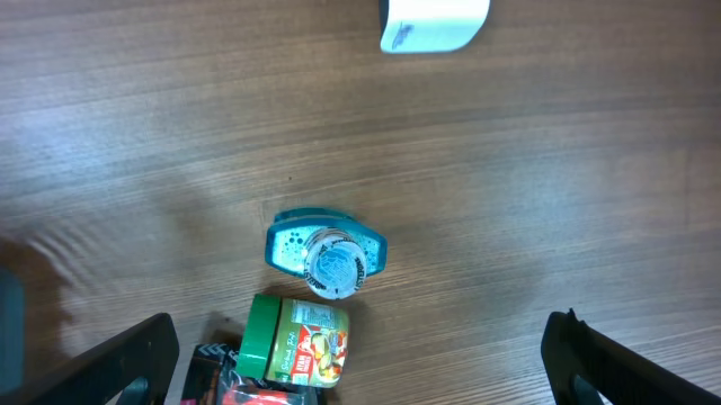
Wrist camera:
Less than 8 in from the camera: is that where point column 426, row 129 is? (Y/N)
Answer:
N
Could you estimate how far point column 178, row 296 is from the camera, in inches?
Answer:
13.0
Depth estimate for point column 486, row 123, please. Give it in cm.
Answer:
37.5
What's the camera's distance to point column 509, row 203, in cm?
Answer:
38.3
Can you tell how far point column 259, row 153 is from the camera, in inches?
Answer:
13.3
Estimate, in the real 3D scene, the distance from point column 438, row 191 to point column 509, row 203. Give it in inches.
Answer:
3.2
